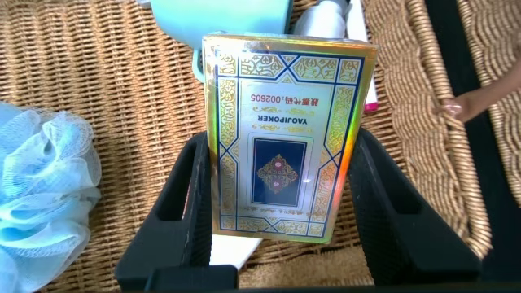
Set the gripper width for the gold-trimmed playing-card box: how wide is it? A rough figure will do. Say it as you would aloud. six centimetres
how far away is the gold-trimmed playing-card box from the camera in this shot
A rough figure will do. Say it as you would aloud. eleven centimetres
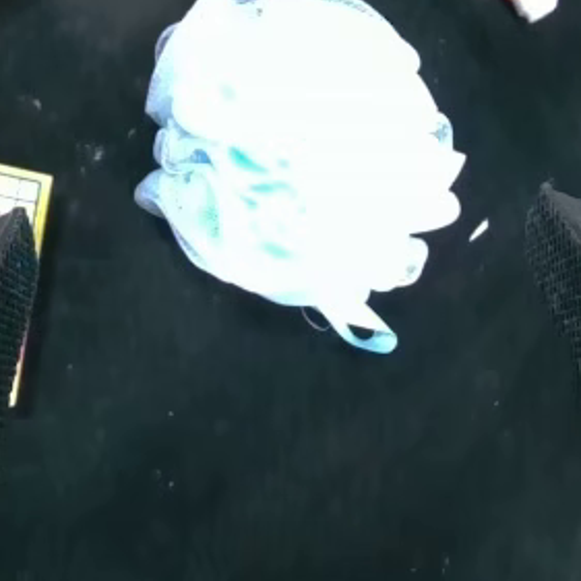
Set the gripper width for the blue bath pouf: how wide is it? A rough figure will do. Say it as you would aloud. fifteen centimetres
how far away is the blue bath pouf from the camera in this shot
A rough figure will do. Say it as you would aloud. twenty-six centimetres
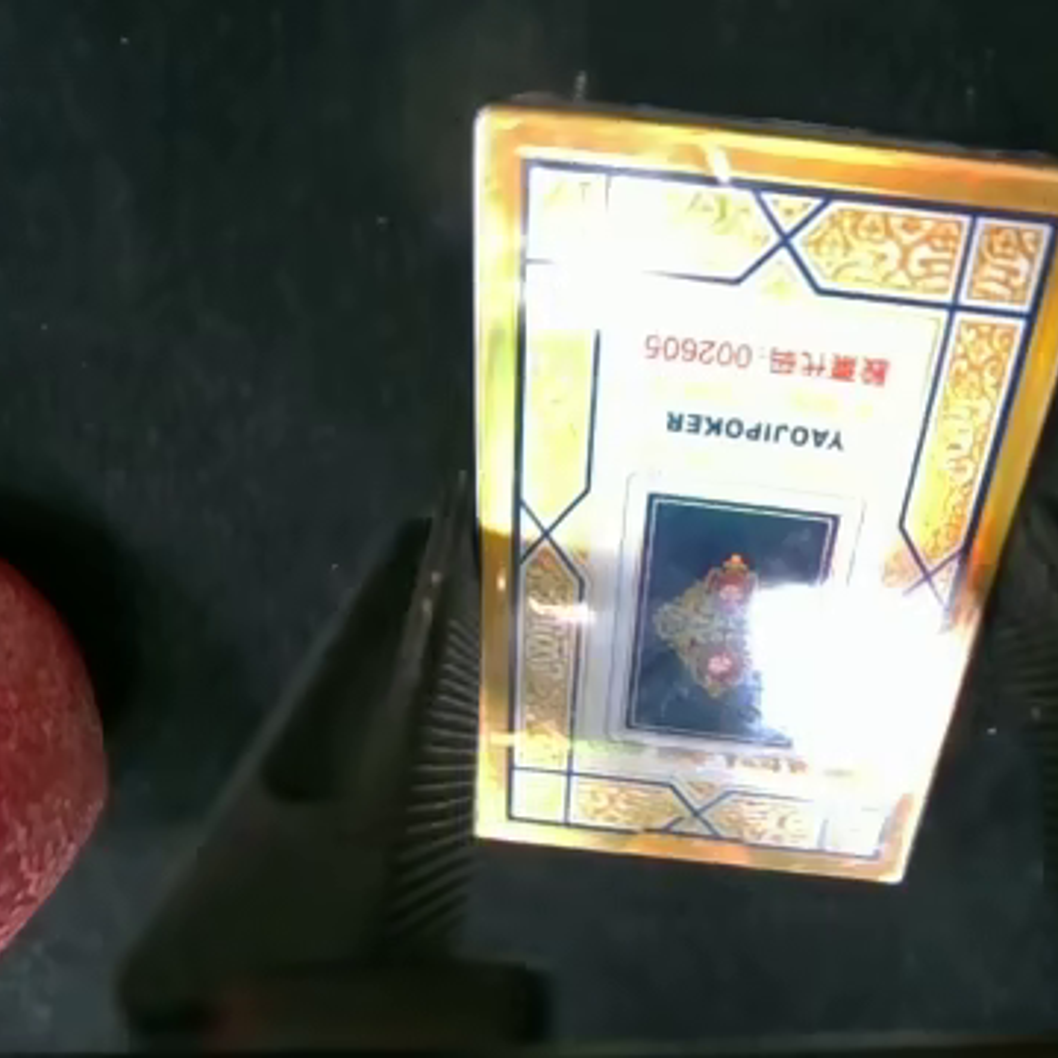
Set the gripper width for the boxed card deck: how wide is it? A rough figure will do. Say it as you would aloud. six centimetres
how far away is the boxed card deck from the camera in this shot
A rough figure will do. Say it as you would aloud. eleven centimetres
